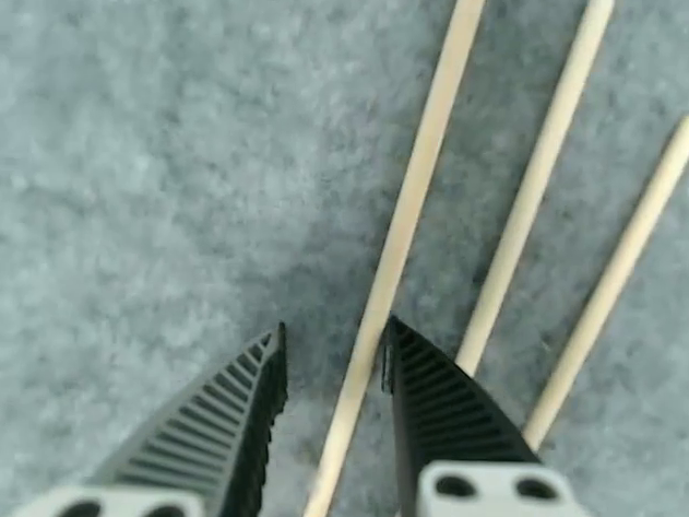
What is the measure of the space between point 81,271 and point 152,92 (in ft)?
0.154

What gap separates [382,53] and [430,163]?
1.09 inches

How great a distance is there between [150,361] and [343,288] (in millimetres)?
54

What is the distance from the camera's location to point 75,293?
12.2 cm

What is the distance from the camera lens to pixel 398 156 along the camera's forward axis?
12.1 cm

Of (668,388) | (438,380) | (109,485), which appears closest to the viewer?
(109,485)

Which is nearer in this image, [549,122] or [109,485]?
[109,485]

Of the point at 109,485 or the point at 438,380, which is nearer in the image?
the point at 109,485

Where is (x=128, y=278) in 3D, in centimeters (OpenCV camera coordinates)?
(-5.4, 0.5, 12.2)

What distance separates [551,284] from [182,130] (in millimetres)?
101

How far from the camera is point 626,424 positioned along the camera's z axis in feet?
0.481

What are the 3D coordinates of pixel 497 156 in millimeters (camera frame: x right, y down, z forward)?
(38, -25, 124)

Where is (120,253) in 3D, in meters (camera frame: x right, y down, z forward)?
(-0.055, -0.001, 0.120)

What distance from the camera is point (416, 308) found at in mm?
135

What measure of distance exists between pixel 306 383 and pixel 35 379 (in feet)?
0.230

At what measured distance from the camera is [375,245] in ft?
0.418

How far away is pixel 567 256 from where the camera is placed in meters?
0.132

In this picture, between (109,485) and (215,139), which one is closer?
(109,485)

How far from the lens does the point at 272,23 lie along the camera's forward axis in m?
0.109

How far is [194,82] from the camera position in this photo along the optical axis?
4.38 inches

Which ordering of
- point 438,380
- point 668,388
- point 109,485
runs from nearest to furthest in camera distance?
point 109,485, point 438,380, point 668,388

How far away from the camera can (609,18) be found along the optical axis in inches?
4.52

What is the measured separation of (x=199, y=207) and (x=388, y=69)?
2.17 inches
